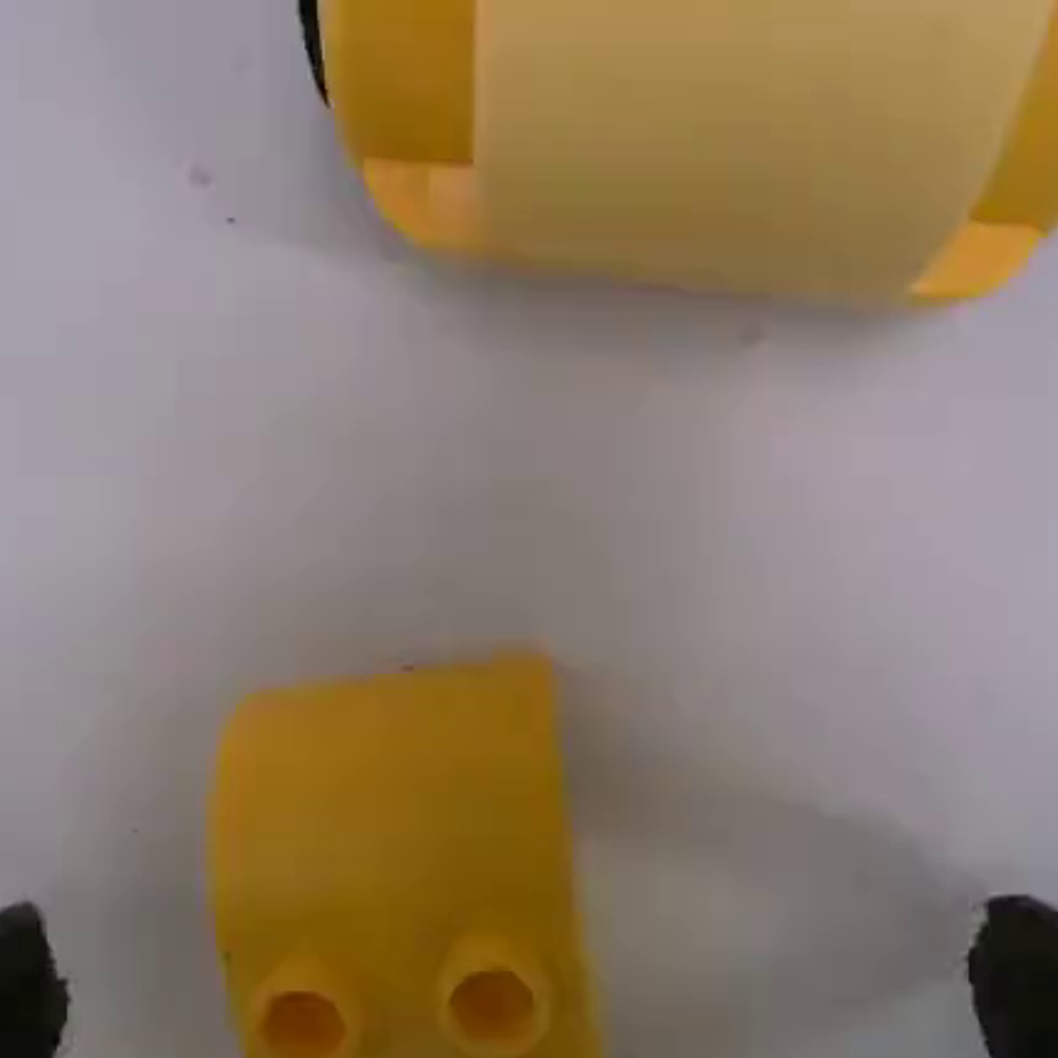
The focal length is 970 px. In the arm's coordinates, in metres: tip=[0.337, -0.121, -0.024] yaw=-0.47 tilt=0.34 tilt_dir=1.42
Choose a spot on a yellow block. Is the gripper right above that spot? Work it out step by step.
Yellow block: pixel (390, 831)
Going straight down, the gripper lands at: (519, 955)
Gap right in the image ≈ -0.010 m
Gap up in the image ≈ 0.016 m
Image right, in the arm's axes = (cos(yaw), sin(yaw)) = (cos(-0.47), sin(-0.47)) = (0.892, -0.453)
Image up, in the arm's axes = (-sin(yaw), cos(yaw)) = (0.453, 0.892)
Move = gap right * image right + gap up * image up = -0.010 * (0.892, -0.453) + 0.016 * (0.453, 0.892) = (-0.002, 0.019) m
Target = tip + move = (0.337, -0.121) + (-0.002, 0.019) = (0.335, -0.102) m
Distance to move = sqrt((-0.002)^2 + 0.019^2) = 0.019 m
Lined up (within 0.02 m)? 0.019 < 0.02, so yes
